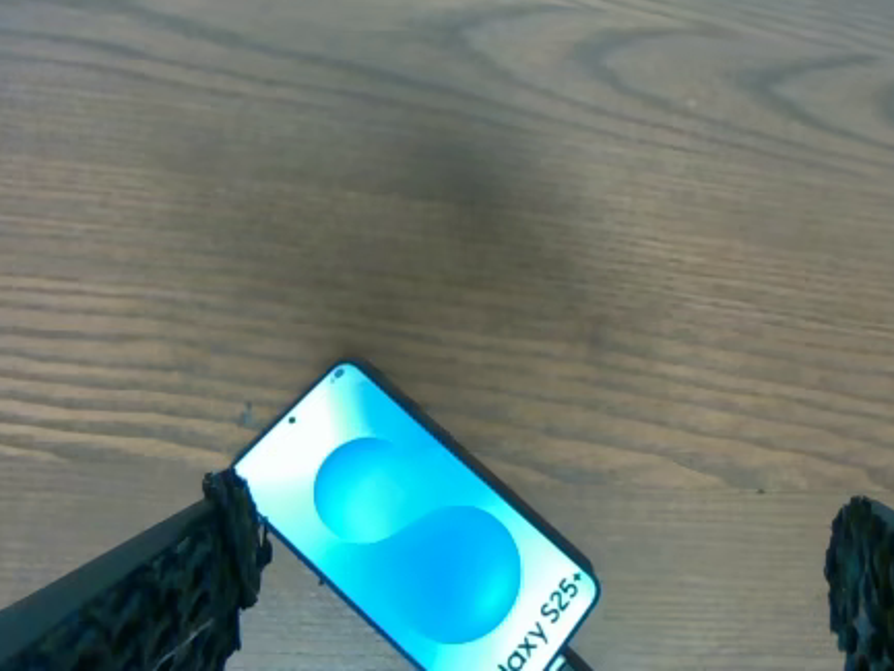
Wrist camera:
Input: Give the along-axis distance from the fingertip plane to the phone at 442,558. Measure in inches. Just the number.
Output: 5.4
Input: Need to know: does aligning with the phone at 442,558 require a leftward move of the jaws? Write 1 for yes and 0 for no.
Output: 1
